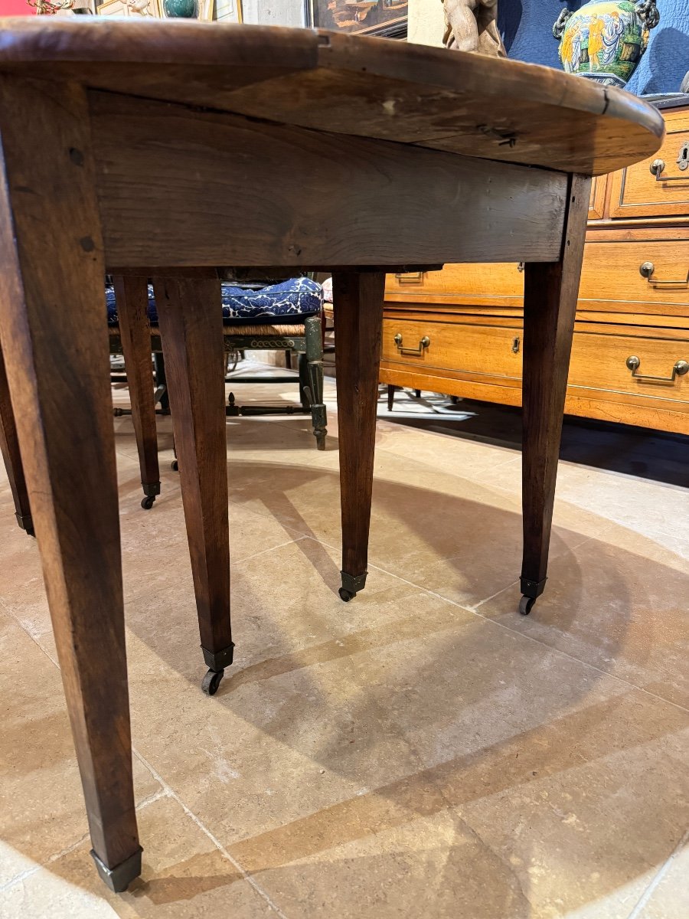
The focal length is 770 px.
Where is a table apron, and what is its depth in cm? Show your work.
Position in the image: (306, 194)
Endpoints: (96, 175), (563, 220)
Size in the image = √((563 - 96)² + (220 - 175)²) = 469 px
Real size ≈ 53.6 cm
Distance = focal length · real size / size in the image = 770 · 53.6 / 469 = 88.0 cm
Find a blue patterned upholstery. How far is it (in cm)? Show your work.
Position in the image: (251, 303)
Endpoints: (107, 309), (322, 298)
Size in the image = √((322 - 107)² + (309 - 298)²) = 215 px
Real size ≈ 56.6 cm
Distance = focal length · real size / size in the image = 770 · 56.6 / 215 = 202.7 cm
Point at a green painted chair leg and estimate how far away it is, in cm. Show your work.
Position in the image: (316, 377)
Endpoints: (312, 316), (321, 449)
Size in the image = √((321 - 312)² + (449 - 316)²) = 133 px
Real size ≈ 36.8 cm
Distance = focal length · real size / size in the image = 770 · 36.8 / 133 = 213.1 cm
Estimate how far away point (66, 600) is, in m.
0.848
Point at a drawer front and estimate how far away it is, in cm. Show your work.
Position in the image: (453, 348)
Endpoints: (383, 340), (520, 354)
Size in the image = √((520 - 383)² + (354 - 340)²) = 138 px
Real size ≈ 38.0 cm
Distance = focal length · real size / size in the image = 770 · 38.0 / 138 = 212.0 cm
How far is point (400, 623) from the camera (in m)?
1.309
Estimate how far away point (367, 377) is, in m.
1.299
